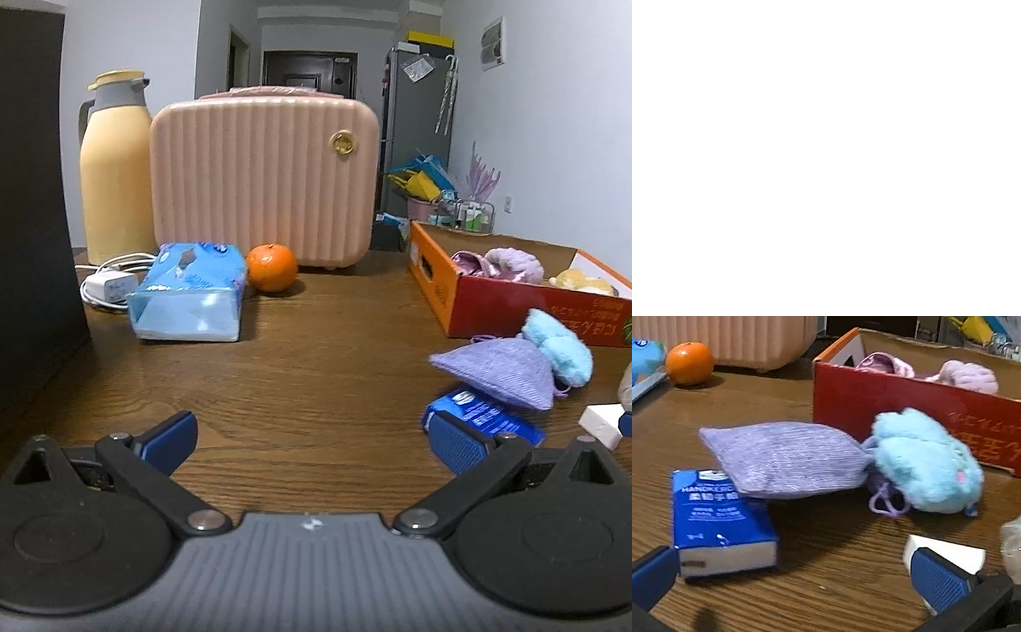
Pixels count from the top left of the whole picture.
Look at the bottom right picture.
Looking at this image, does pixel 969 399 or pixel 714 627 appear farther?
pixel 969 399

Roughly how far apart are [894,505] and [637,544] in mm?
165

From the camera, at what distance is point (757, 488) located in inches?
6.61

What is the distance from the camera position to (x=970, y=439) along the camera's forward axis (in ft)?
0.974

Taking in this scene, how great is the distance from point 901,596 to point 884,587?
1.0 cm

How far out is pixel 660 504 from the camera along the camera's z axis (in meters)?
0.229

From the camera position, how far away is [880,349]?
0.493 meters

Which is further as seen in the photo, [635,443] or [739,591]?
[635,443]

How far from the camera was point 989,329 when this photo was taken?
2.202 meters

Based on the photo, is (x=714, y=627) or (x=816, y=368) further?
(x=816, y=368)

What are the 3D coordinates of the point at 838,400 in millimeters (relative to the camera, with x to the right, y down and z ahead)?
(11, -63, 309)

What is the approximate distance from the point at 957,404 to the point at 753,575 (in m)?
0.208

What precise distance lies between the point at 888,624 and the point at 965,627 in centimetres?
11.0

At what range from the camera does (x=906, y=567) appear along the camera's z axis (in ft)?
0.666

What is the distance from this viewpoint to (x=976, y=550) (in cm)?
18.7

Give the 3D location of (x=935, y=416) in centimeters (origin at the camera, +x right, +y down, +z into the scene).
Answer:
(9.2, -4.7, 29.3)

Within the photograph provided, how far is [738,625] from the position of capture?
0.522 ft
